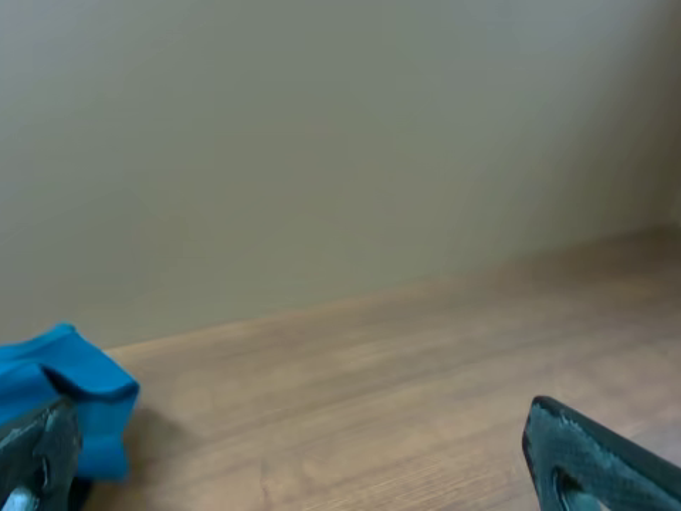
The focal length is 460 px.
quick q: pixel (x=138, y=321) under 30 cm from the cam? No.
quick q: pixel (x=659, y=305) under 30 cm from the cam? No.
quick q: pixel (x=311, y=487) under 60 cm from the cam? Yes.
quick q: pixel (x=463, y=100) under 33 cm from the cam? No.
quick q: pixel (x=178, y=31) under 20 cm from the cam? No.
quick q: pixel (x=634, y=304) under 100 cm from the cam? Yes.
